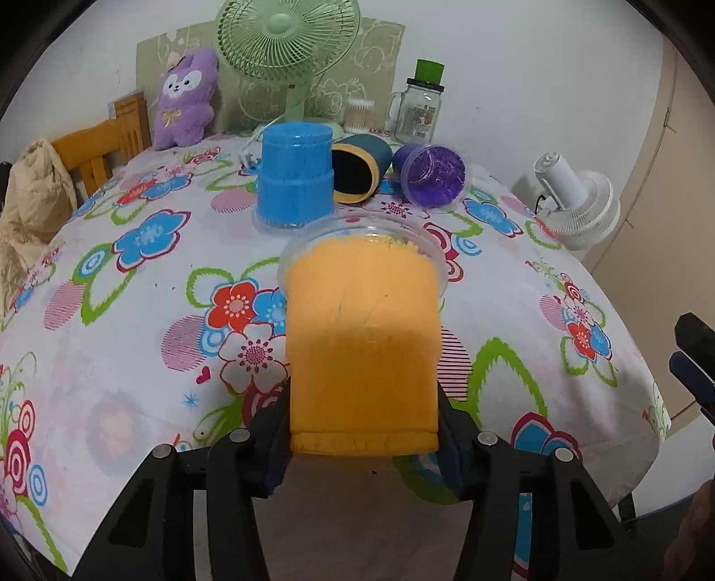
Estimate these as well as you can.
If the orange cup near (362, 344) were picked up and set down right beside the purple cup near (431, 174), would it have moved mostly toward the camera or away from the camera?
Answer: Away from the camera.
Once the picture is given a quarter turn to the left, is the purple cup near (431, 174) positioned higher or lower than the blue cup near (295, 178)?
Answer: Higher.
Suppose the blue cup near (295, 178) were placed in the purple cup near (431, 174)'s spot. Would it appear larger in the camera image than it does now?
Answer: No.
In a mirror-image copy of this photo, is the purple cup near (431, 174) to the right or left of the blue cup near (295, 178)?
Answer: Left.
